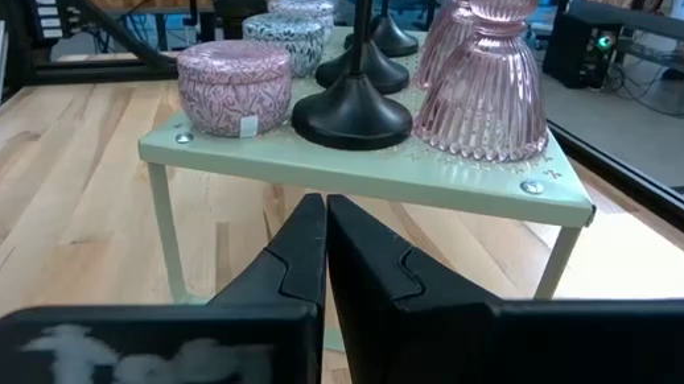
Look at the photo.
Q1. How far should the jaws open to grab the round lavender holder at <234, 74>? In centimetres, please. Round it.
A1. Something like 6cm.

